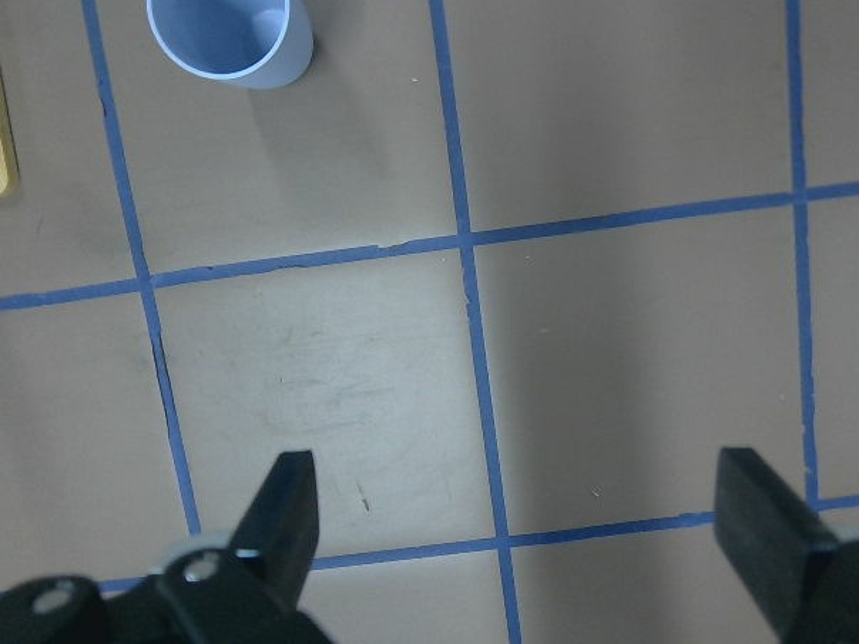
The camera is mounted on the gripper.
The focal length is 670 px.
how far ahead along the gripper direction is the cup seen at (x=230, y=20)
roughly 325 millimetres
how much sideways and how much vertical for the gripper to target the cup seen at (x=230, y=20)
left 179 millimetres and up 163 millimetres
